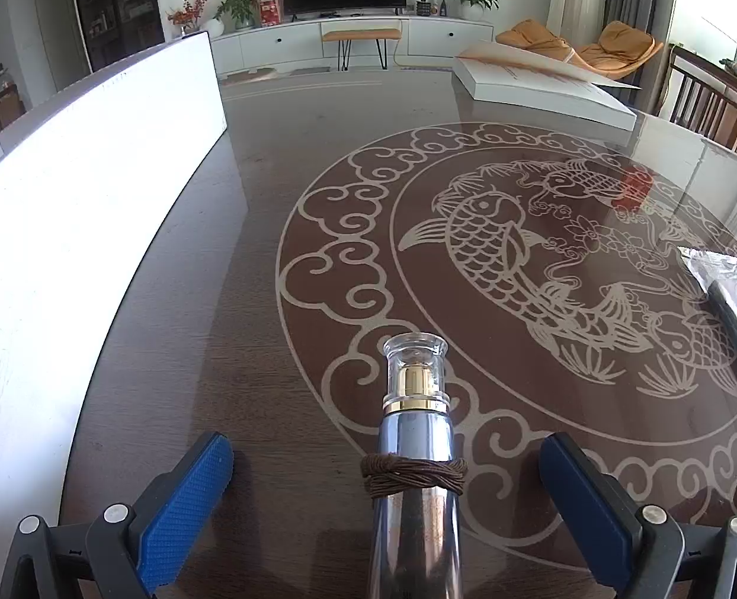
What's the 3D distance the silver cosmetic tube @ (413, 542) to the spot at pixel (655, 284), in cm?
18.4 cm
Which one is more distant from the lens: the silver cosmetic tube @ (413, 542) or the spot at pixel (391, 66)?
the spot at pixel (391, 66)
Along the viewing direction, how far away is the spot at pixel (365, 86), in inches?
14.1 in
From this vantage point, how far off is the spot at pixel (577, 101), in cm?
31.1 cm
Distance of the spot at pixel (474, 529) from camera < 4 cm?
no
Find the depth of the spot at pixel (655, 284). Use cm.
15.7 cm
